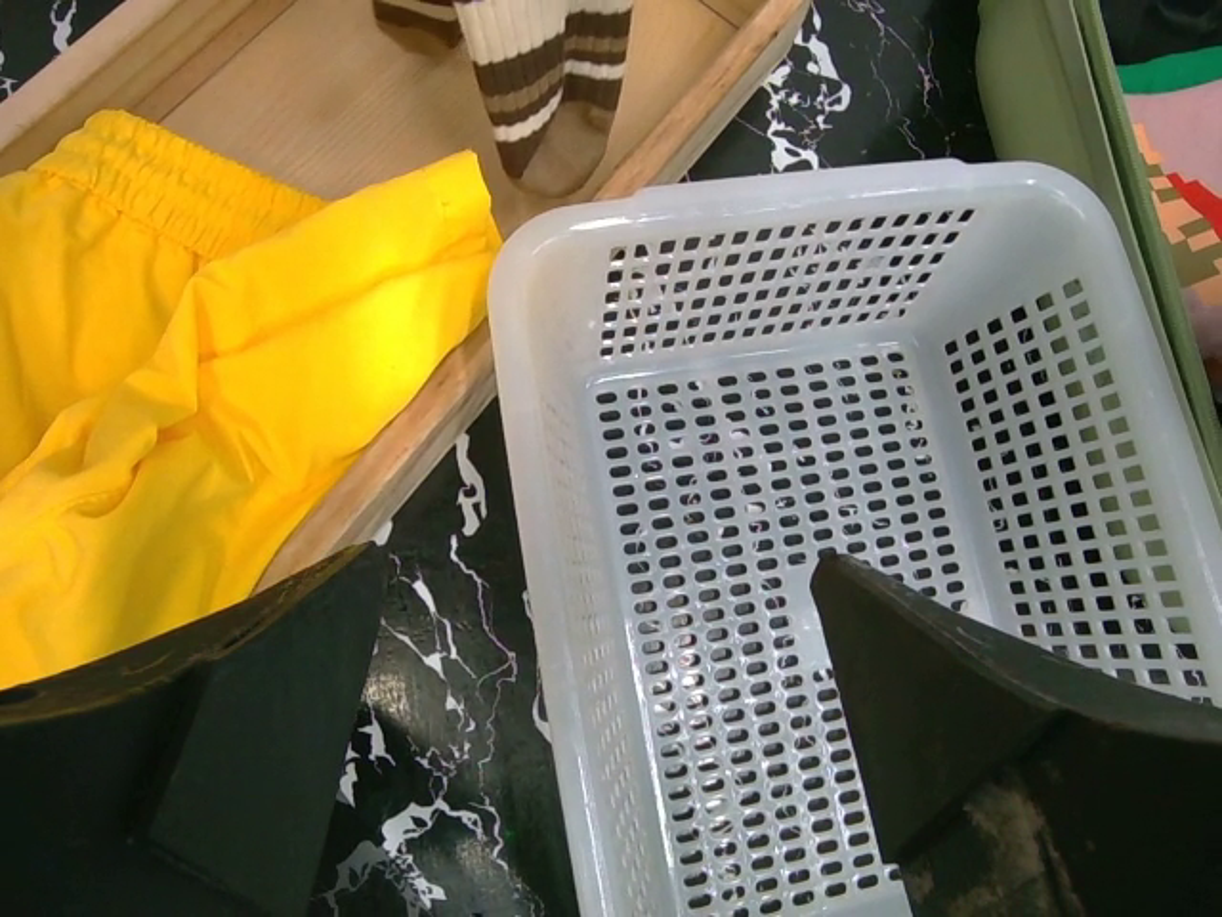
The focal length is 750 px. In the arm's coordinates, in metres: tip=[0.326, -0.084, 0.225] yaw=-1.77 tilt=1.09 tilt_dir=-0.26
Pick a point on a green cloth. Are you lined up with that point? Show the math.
Green cloth: pixel (1177, 71)
Spot straight below the gripper: (569, 592)
Offset right in the picture ≈ 0.317 m
Offset up in the picture ≈ 0.280 m
Picture right, in the arm's axes = (cos(yaw), sin(yaw)) = (cos(-1.77), sin(-1.77)) = (-0.198, -0.980)
Picture up, in the arm's axes = (-sin(yaw), cos(yaw)) = (0.980, -0.198)
Move = offset right × picture right + offset up × picture up = 0.317 × (-0.198, -0.980) + 0.280 × (0.980, -0.198) = (0.212, -0.366) m
Goal = tip + move = (0.326, -0.084) + (0.212, -0.366) = (0.538, -0.450) m
Distance to move = √(0.212² + (-0.366)²) = 0.423 m
Lined up (within 0.02 m)? 0.423 ≥ 0.02, so no
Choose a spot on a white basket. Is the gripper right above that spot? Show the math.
White basket: pixel (898, 367)
Spot straight below the gripper: (569, 592)
Offset right in the picture ≈ 0.177 m
Offset up in the picture ≈ 0.127 m
Picture right, in the arm's axes = (cos(yaw), sin(yaw)) = (cos(-1.77), sin(-1.77)) = (-0.198, -0.980)
Picture up, in the arm's axes = (-sin(yaw), cos(yaw)) = (0.980, -0.198)
Move = offset right × picture right + offset up × picture up = 0.177 × (-0.198, -0.980) + 0.127 × (0.980, -0.198) = (0.089, -0.199) m
Goal = tip + move = (0.326, -0.084) + (0.089, -0.199) = (0.415, -0.283) m
Distance to move = √(0.089² + (-0.199)²) = 0.218 m
Lined up (within 0.02 m)? 0.218 ≥ 0.02, so no
